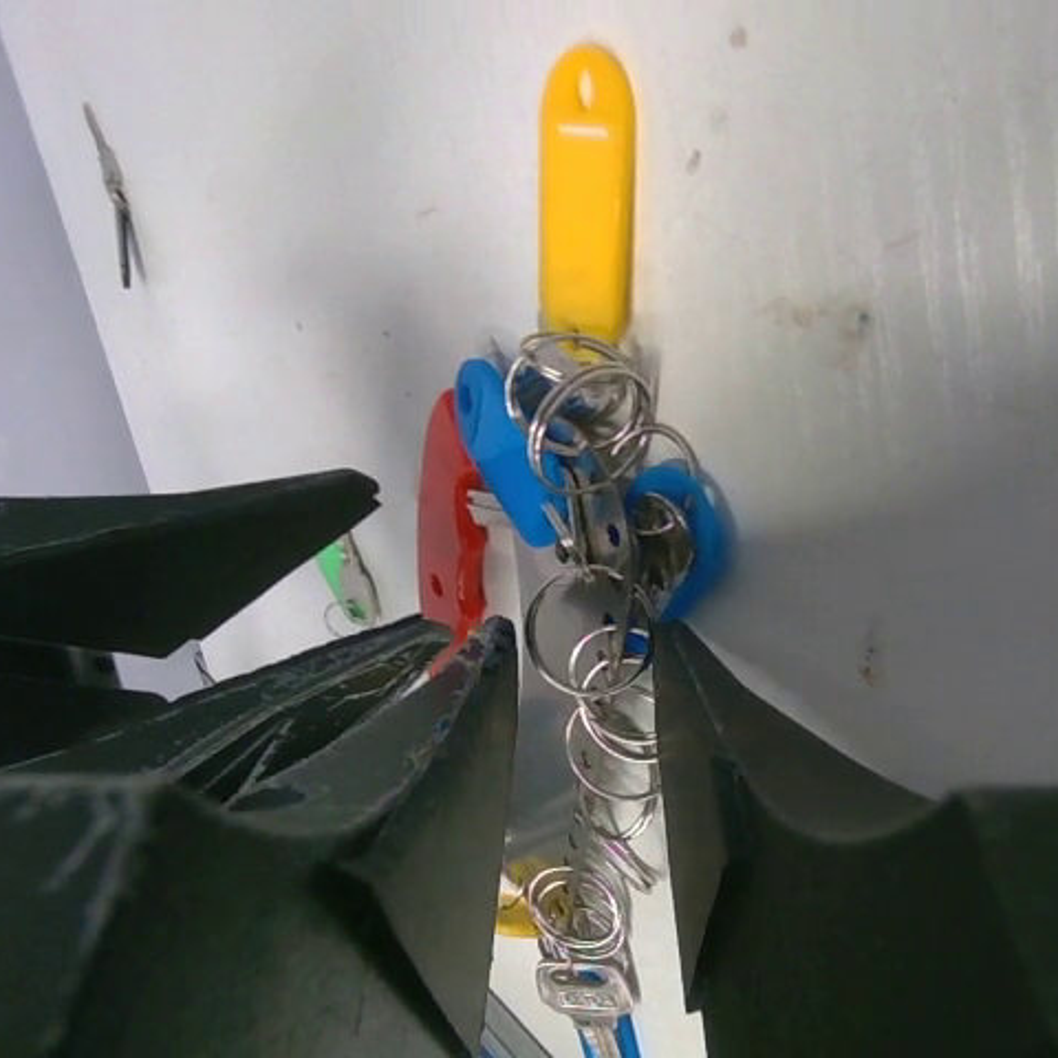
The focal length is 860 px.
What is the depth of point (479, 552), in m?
0.21
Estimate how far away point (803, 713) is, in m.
0.14
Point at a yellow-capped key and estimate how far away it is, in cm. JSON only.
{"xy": [587, 104], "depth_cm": 13.3}
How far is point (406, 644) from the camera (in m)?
0.18
